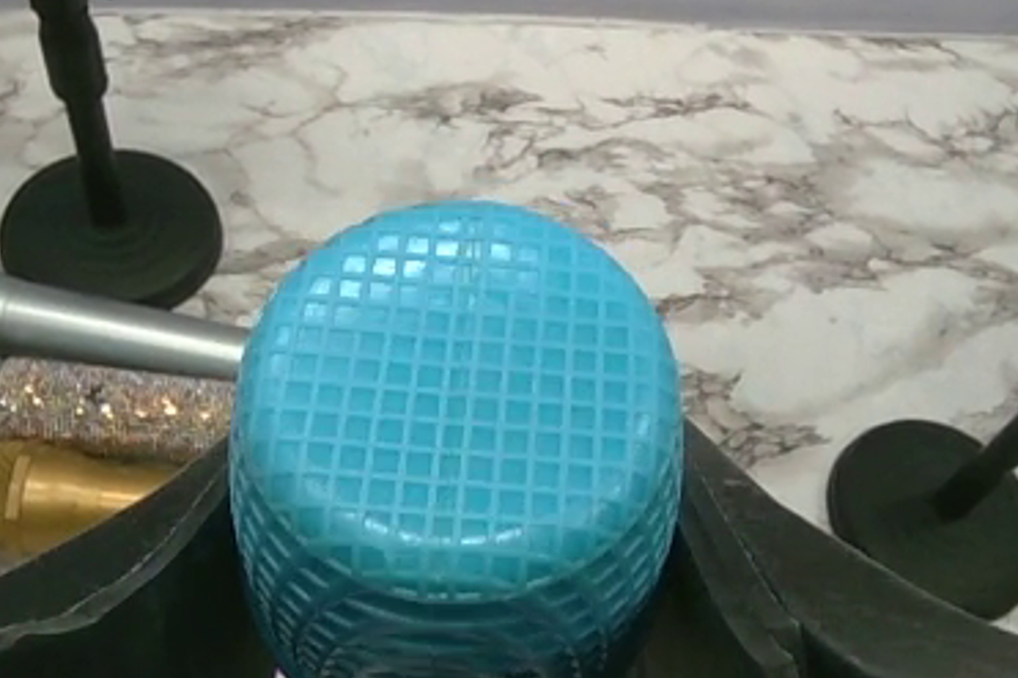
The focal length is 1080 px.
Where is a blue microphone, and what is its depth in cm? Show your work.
Pixel: (456, 429)
Edge pixels: (234, 514), (676, 514)
Size in pixels = 676 - 234 = 442 px
Real size ~ 4.1 cm
Distance from the camera = focal length * real size / size in pixels = 1080 * 4.1 / 442 = 10.0 cm
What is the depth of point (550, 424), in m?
0.098
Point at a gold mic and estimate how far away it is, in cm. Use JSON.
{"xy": [17, 498], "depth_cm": 42.7}
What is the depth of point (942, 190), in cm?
70.0
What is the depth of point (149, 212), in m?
0.556
